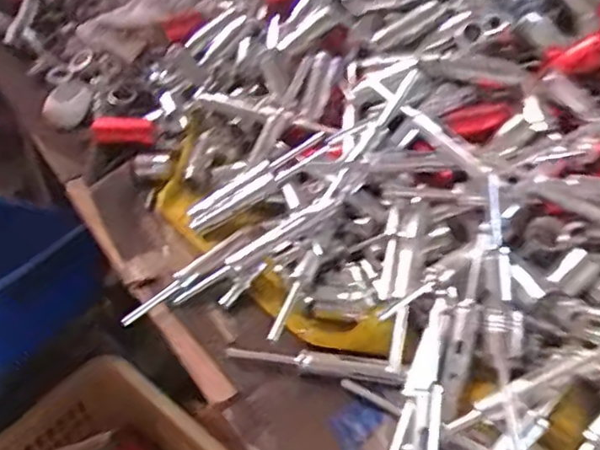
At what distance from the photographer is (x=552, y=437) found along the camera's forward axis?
464 mm

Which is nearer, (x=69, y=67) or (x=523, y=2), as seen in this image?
(x=523, y=2)

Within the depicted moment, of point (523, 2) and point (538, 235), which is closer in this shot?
point (538, 235)

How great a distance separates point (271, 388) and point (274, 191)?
0.599 ft

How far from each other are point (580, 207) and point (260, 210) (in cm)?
26.6

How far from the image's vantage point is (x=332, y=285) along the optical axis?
1.746 feet

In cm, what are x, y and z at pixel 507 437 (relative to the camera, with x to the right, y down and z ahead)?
(13.9, 14.3, 42.8)

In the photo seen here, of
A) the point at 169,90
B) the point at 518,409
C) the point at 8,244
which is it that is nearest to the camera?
the point at 518,409

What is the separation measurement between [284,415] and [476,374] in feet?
0.476

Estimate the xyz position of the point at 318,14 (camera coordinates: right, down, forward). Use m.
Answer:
(0.019, -0.218, 0.652)

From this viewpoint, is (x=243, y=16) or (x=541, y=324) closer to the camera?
(x=541, y=324)

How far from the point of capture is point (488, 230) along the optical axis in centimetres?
48.2

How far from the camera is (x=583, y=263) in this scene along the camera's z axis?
1.592 ft

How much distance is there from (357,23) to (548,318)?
0.335 m

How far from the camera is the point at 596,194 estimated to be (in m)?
0.467

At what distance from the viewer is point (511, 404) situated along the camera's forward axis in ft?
1.423

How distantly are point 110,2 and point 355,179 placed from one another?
425mm

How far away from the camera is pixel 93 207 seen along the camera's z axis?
1.945 ft

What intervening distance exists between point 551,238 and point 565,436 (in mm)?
150

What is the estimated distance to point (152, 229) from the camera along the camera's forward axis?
579mm

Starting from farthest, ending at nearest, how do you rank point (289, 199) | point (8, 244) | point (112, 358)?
1. point (8, 244)
2. point (112, 358)
3. point (289, 199)

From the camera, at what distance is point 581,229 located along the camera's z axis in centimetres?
52.1

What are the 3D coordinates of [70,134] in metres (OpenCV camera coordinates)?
(-0.246, -0.097, 0.664)
